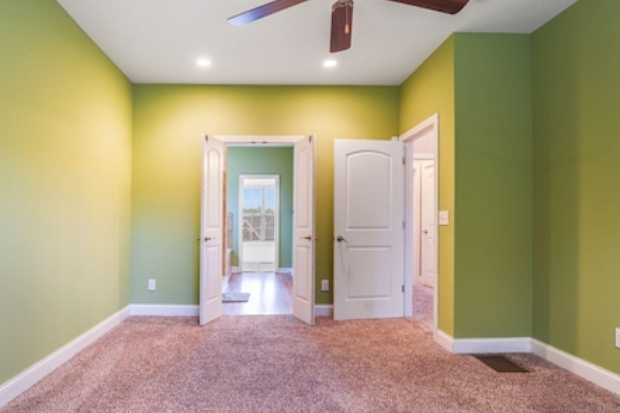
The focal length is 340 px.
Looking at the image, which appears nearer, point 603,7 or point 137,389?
point 137,389

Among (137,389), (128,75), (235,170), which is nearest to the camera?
(137,389)

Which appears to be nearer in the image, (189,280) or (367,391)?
(367,391)

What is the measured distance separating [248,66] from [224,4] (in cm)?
100

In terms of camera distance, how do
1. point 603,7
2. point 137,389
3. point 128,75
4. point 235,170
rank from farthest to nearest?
1. point 235,170
2. point 128,75
3. point 603,7
4. point 137,389

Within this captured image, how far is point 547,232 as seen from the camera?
2939mm

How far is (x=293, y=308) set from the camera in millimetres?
4018

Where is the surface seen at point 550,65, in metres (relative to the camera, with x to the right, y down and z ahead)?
(1.84, -1.10, 2.93)

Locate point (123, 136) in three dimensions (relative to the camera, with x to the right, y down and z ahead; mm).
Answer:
(-2013, -743, 3372)

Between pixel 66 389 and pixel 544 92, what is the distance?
4096mm

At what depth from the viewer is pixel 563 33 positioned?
9.25ft

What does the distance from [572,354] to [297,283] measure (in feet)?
7.78

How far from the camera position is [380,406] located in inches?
79.5

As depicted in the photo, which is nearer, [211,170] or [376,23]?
[376,23]

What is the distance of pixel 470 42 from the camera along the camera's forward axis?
3058mm

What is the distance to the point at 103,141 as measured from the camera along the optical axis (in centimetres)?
293

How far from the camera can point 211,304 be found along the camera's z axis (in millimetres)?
3529

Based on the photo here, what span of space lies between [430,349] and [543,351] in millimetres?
820

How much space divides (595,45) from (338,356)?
2.85 metres

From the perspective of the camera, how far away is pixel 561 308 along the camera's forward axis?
280cm

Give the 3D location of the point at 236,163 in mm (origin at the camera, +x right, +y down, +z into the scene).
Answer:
(-1676, -948, 7328)

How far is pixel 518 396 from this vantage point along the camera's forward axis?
7.40 feet

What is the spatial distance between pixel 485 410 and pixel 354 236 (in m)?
2.06
